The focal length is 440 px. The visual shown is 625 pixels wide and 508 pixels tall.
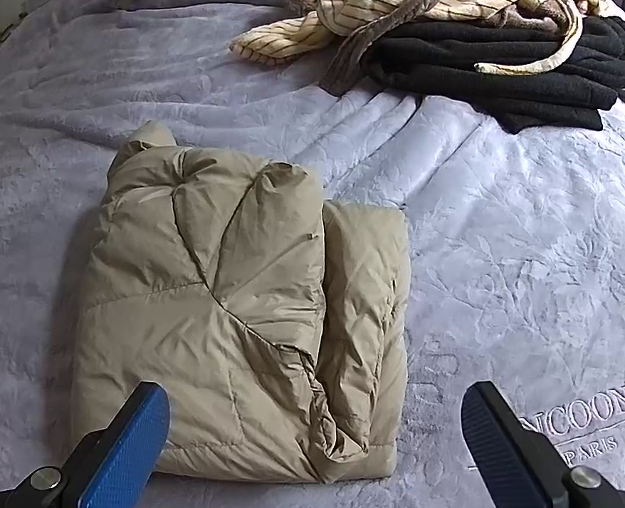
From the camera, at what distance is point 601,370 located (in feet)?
1.095

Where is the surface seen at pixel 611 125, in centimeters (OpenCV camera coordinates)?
(41.9, -18.6, 50.1)

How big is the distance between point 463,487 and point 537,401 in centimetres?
9.9

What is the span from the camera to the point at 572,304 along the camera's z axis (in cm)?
37.5

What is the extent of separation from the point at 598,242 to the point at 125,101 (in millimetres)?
672

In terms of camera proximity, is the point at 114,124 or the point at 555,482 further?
the point at 114,124

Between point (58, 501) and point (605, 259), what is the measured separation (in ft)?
1.618

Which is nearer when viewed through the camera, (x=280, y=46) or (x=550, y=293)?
(x=550, y=293)

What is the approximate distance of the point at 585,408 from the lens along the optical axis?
0.319 metres

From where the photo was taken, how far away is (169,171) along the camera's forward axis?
414 mm

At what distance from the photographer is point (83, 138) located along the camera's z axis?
1.879 feet

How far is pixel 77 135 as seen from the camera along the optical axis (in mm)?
578

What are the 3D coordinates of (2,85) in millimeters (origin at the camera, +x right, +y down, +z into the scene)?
(-712, -392, 778)

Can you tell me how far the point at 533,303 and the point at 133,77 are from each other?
0.679 m

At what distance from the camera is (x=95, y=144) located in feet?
1.833

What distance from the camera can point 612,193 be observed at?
1.457 ft

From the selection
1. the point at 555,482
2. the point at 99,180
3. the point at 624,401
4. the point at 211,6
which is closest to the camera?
the point at 555,482

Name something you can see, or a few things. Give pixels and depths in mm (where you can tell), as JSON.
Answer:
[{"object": "tan puffer jacket", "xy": [225, 328]}, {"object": "lavender bedspread", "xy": [575, 286], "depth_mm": 384}]
